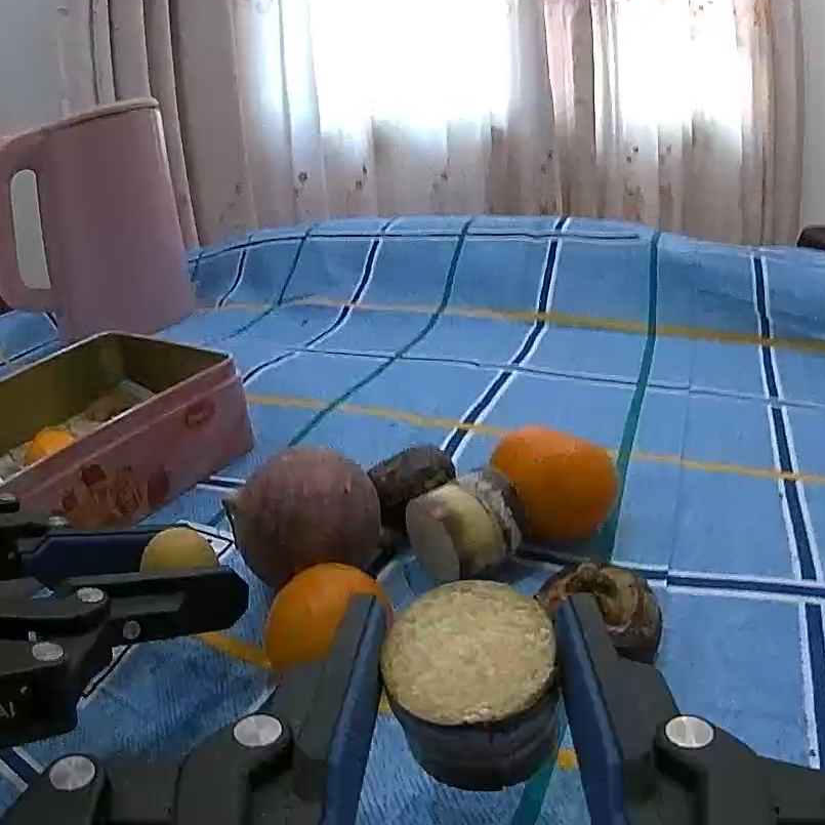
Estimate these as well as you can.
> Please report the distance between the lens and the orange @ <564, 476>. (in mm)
Approximately 212 millimetres
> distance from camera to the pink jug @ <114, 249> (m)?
Approximately 0.466 metres
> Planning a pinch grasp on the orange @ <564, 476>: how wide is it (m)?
Approximately 0.035 metres
